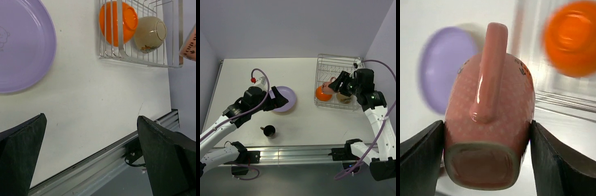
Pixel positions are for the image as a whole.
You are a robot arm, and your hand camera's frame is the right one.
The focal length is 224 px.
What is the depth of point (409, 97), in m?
0.642
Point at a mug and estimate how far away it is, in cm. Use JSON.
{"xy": [489, 106], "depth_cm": 12.1}
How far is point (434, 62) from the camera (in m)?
0.561
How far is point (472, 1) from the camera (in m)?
0.509
